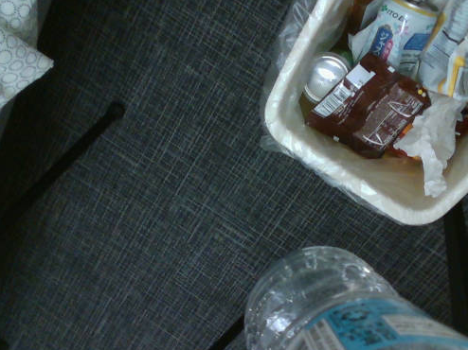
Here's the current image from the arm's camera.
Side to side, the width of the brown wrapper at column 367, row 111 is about 9.1 centimetres.
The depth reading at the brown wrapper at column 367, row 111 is 59.0 centimetres.
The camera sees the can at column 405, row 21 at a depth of 56.0 centimetres.
